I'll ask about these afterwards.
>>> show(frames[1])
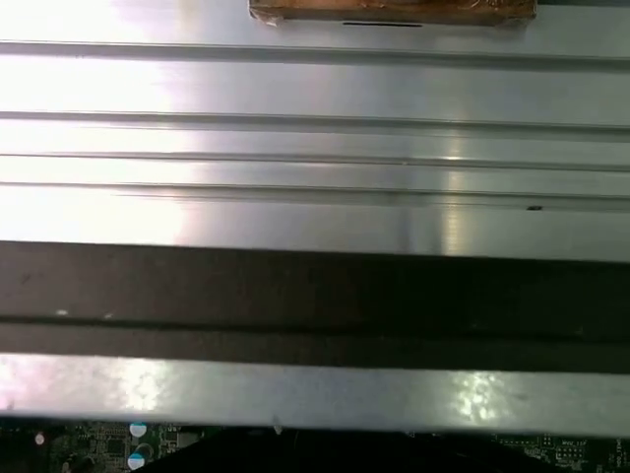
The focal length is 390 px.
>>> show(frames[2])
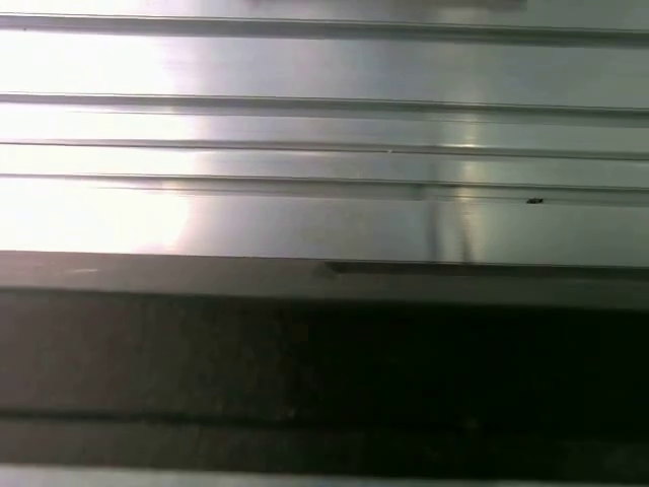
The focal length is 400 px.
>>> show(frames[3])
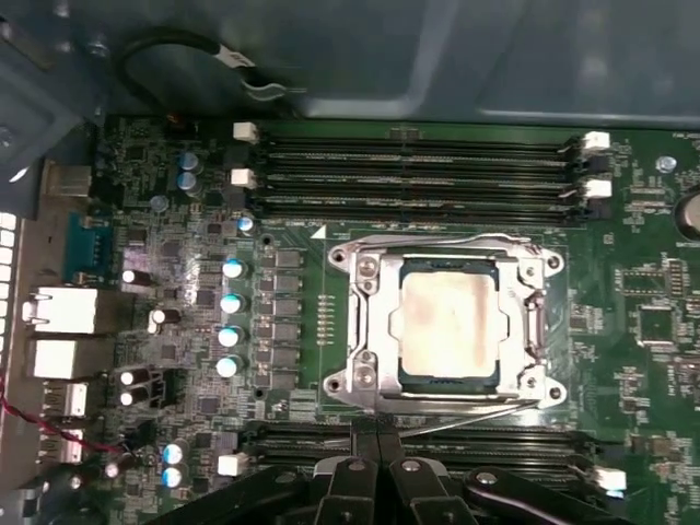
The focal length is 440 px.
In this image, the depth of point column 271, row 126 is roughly 7.7 inches.
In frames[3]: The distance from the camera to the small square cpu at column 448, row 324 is 7.1 inches.
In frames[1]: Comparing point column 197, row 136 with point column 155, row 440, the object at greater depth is point column 197, row 136.
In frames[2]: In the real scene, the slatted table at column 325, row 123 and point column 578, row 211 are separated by 5.5 inches, point to point.
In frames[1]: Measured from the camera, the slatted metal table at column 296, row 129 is 8.7 inches away.
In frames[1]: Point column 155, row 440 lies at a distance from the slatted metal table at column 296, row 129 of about 6.9 inches.
